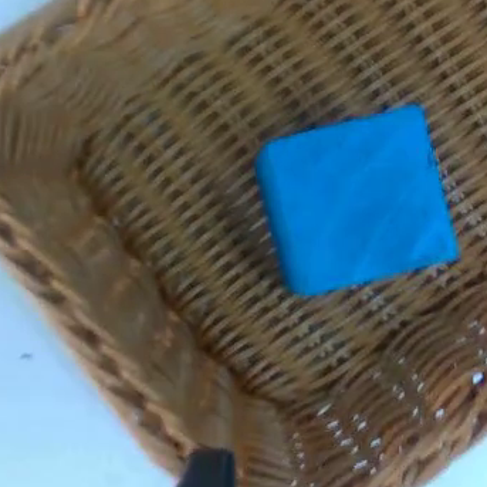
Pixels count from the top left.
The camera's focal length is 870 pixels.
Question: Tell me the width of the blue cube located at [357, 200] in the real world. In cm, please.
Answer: 5.4 cm

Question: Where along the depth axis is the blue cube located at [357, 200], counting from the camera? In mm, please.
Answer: 270 mm

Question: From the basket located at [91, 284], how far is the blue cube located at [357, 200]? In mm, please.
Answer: 91 mm

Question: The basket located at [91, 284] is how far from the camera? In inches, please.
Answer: 11.4 in

